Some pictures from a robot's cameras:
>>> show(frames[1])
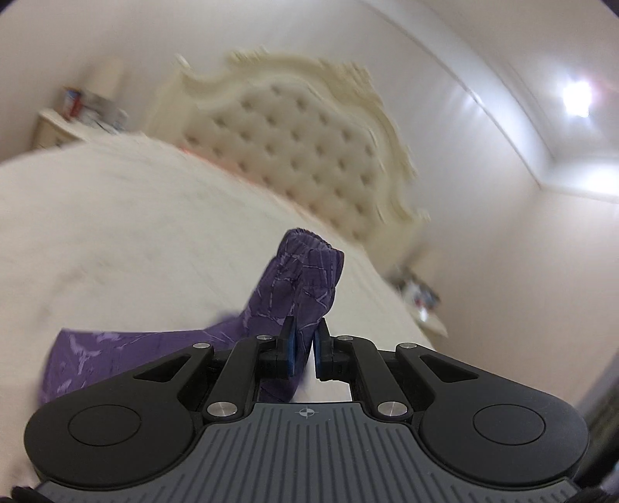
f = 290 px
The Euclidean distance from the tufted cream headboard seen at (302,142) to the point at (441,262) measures 48.7 inches.
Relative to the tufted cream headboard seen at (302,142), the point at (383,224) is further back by 10.4 inches.
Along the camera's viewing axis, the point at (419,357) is 3.4 inches out.
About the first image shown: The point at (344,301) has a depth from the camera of 36.7 inches.
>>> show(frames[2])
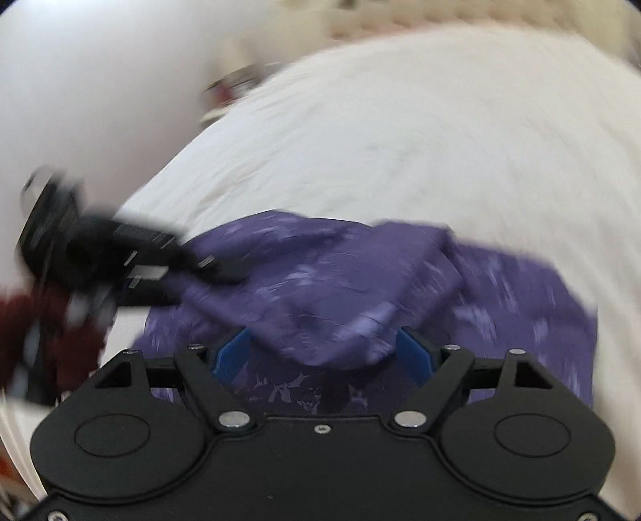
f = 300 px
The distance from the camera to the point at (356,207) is 16.0 inches.
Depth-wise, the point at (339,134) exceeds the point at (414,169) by 6.2 inches.
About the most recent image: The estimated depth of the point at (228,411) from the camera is 2.4 inches.
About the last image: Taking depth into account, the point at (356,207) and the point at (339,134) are 10.1 inches apart.
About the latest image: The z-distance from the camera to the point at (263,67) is 58.5 inches.
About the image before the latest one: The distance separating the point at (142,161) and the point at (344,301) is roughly 31.5 inches.
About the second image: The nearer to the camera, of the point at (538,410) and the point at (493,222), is the point at (538,410).
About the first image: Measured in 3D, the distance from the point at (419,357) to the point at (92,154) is 33.5 inches.
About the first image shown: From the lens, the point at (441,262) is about 73.6 inches away.
